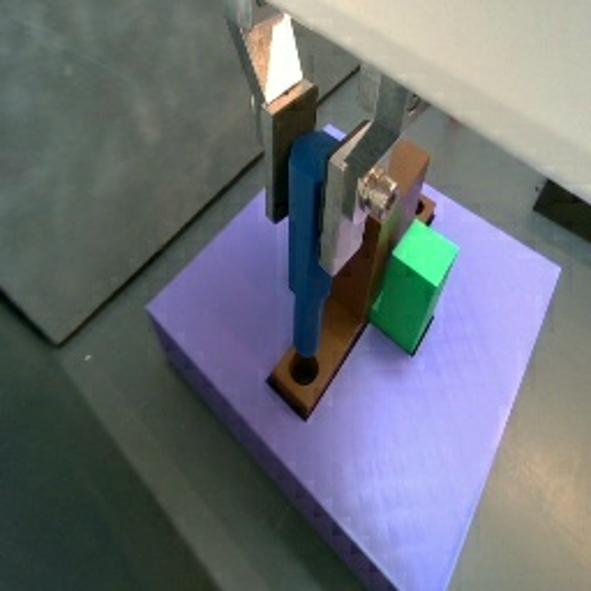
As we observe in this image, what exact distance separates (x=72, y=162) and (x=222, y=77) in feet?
0.563

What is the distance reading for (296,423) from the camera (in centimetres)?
22.5

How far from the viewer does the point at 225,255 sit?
0.949 ft

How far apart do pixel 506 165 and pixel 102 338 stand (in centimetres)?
46.4

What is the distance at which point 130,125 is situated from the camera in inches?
13.42

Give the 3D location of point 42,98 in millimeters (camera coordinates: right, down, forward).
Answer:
(-207, -126, 301)

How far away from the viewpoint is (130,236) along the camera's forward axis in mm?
341

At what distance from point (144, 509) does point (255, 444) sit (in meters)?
0.078

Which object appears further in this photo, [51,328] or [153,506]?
[51,328]

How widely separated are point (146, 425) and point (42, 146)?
19.7cm

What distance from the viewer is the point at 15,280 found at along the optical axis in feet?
0.950

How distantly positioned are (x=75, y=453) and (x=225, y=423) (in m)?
0.100

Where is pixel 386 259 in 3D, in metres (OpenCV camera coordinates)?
(0.062, -0.018, 0.229)

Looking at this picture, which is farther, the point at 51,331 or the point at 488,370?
the point at 51,331

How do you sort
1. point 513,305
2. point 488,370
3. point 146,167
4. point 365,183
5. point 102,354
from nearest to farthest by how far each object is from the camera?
point 365,183 < point 488,370 < point 513,305 < point 102,354 < point 146,167

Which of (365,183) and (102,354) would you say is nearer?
(365,183)

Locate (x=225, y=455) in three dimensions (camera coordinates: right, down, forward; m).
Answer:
(-0.047, 0.088, 0.269)

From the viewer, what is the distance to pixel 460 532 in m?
0.196

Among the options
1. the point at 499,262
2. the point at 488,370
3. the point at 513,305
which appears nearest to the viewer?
the point at 488,370

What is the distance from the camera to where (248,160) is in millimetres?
416

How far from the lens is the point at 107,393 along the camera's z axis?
0.292m

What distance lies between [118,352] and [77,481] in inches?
5.03

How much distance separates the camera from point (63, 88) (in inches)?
12.18
